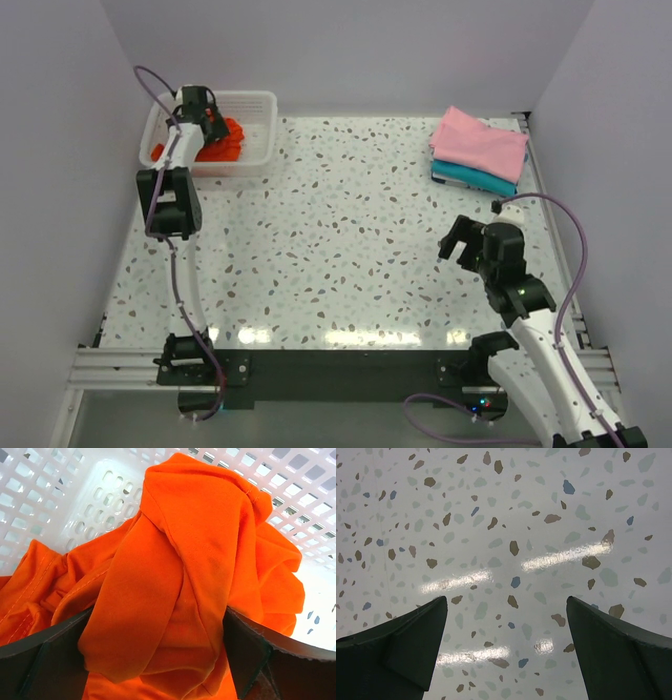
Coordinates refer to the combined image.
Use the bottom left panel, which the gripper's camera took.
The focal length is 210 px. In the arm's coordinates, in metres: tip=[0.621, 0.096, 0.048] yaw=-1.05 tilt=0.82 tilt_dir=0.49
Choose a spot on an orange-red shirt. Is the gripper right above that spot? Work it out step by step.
Orange-red shirt: at (200, 548)
Where the gripper would land: (159, 609)
Error right in the image ≈ 0.020 m
Error up in the image ≈ 0.039 m
Image right, in the arm's axes = (cos(yaw), sin(yaw)) = (cos(-1.05), sin(-1.05)) = (0.498, -0.867)
Image up, in the arm's axes = (-sin(yaw), cos(yaw)) = (0.867, 0.498)
Move = error right × image right + error up × image up = 0.020 × (0.498, -0.867) + 0.039 × (0.867, 0.498) = (0.044, 0.002) m
New position = tip + move = (0.621, 0.096) + (0.044, 0.002) = (0.665, 0.098) m
Distance to move = √(0.044² + 0.002²) = 0.044 m
Lined up (within 0.02 m)? 0.044 ≥ 0.02, so no
